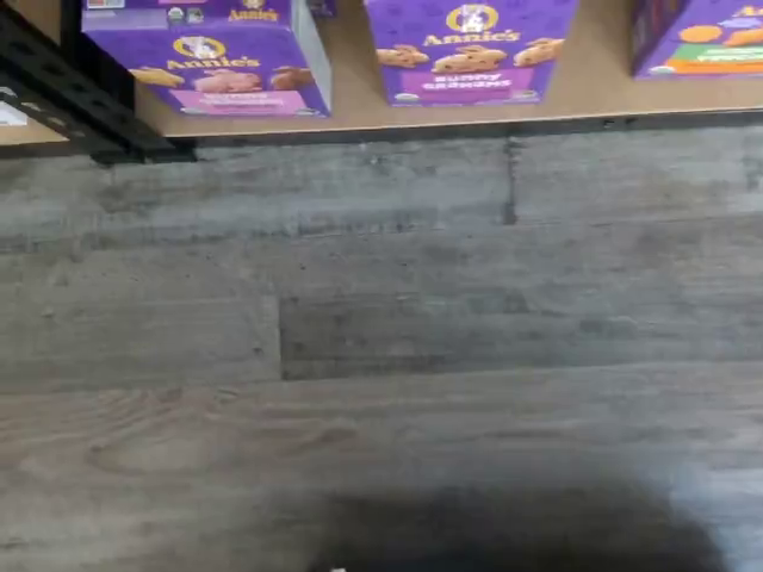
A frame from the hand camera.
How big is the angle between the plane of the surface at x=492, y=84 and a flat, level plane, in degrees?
90
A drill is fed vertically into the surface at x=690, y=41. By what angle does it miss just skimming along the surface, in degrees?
2
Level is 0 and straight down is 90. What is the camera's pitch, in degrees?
82
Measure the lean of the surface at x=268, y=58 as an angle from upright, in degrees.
3
